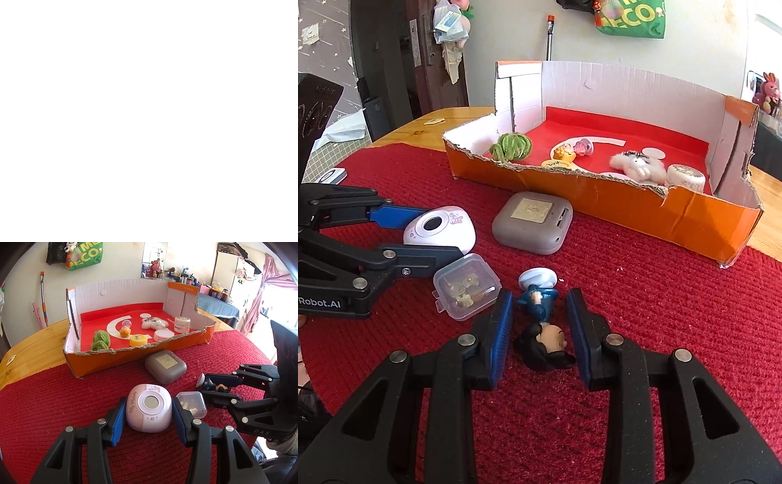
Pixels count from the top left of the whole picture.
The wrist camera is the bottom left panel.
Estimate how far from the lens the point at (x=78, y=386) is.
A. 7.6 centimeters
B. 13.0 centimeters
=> B
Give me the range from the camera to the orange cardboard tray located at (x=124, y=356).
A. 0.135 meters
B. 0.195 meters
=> A
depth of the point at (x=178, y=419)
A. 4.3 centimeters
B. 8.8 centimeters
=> B
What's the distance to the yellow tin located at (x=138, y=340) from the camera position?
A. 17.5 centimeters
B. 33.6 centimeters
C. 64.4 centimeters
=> A
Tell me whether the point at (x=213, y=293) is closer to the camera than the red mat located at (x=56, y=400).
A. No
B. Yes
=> A
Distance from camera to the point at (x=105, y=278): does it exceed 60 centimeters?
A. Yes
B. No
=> A
